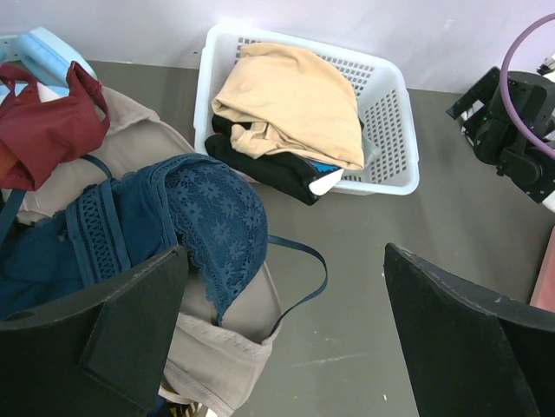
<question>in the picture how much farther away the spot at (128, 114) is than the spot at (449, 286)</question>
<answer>Around 19.1 cm.</answer>
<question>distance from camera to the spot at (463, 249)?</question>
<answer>Around 64.0 cm.</answer>
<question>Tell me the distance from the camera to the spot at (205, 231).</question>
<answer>Around 24.5 cm.</answer>
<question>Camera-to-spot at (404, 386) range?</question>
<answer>Around 52.1 cm.</answer>
